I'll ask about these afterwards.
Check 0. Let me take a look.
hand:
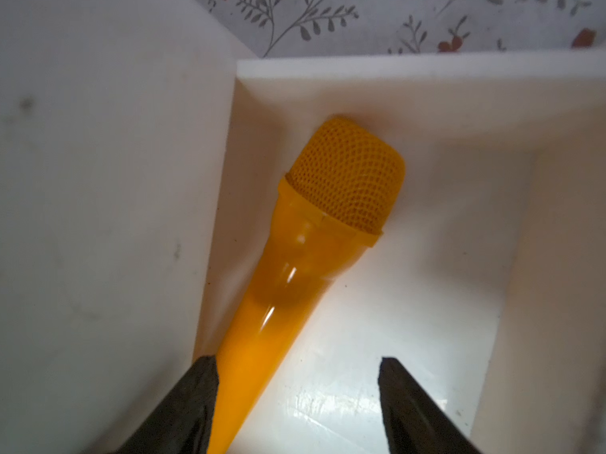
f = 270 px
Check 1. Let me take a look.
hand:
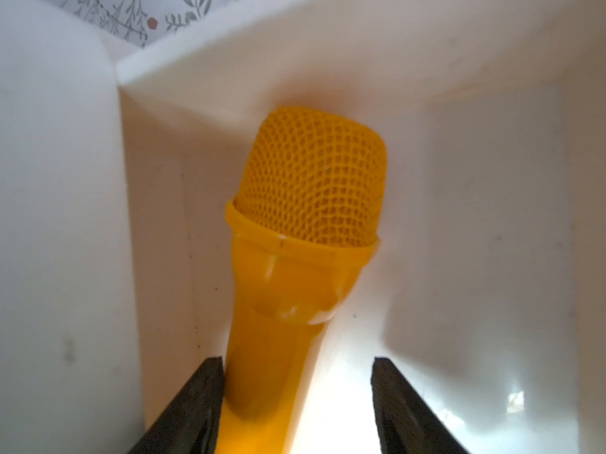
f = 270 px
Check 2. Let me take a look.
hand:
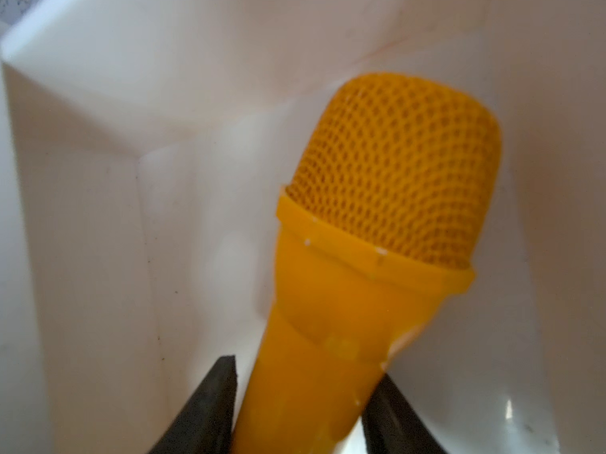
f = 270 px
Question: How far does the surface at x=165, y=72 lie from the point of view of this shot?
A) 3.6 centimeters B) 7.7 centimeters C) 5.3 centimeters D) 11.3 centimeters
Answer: B)

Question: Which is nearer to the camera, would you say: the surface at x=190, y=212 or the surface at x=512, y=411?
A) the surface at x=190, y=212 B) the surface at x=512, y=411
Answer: B)

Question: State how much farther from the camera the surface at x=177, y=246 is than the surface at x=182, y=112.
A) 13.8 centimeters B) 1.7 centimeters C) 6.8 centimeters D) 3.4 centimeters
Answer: D)

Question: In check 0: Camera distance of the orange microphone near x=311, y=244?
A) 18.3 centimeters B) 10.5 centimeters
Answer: B)

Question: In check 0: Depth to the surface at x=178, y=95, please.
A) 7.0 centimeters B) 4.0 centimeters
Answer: A)

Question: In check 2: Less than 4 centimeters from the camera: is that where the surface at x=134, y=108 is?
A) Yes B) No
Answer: B)

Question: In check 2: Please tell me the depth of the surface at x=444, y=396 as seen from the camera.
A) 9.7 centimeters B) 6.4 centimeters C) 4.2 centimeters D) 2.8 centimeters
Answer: A)

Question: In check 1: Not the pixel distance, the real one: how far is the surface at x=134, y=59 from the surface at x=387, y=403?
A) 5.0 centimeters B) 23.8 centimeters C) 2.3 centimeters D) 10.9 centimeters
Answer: D)

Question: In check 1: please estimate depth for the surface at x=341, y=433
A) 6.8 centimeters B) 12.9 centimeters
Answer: B)

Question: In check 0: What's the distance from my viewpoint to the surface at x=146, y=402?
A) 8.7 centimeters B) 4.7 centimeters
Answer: A)

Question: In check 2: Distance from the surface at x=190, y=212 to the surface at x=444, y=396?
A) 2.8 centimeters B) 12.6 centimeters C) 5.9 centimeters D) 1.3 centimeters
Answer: B)

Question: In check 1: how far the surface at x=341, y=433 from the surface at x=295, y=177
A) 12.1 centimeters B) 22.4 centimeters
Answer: A)

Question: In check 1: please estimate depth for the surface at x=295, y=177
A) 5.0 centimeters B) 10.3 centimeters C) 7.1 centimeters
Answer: C)

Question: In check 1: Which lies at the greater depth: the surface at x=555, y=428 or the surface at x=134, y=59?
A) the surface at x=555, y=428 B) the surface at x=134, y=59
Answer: A)

